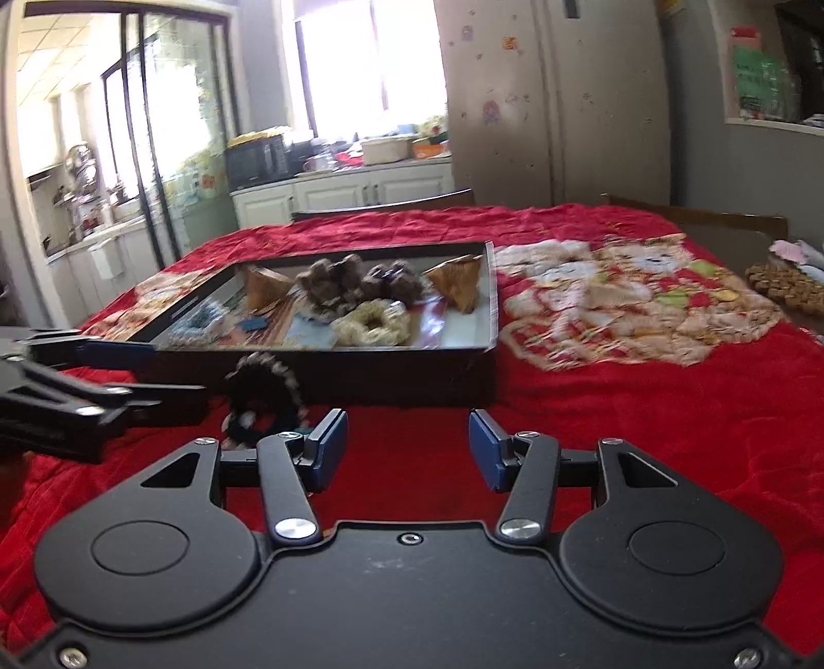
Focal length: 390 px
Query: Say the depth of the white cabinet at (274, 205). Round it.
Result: 2.04 m.
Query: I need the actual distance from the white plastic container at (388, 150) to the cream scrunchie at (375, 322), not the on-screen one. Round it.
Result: 1.81 m.
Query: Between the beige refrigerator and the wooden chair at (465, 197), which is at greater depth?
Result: The beige refrigerator.
